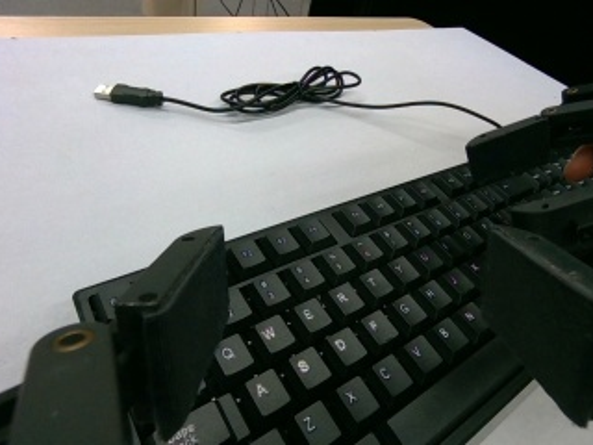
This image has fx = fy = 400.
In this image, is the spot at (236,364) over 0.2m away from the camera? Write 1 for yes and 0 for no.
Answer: 0
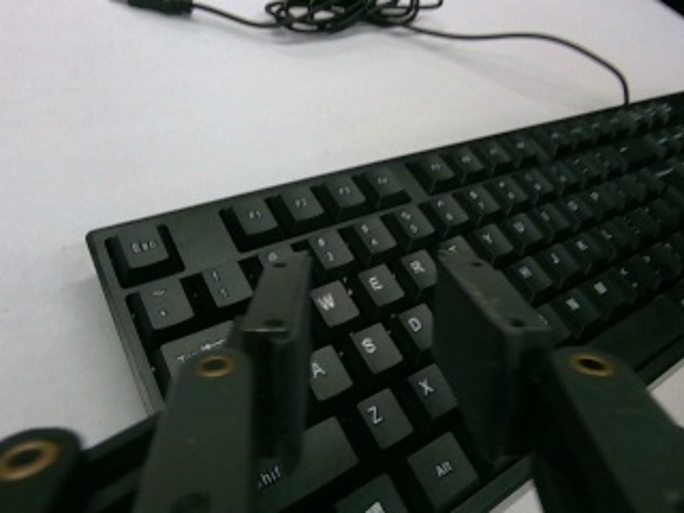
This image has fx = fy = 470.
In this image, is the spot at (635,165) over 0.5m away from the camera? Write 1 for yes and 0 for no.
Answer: 0
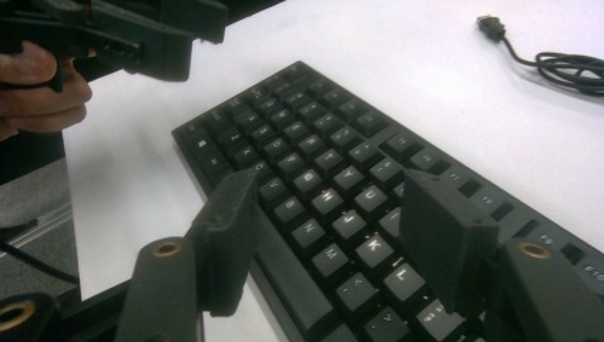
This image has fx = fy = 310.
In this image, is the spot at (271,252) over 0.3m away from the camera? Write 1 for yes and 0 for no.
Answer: 0
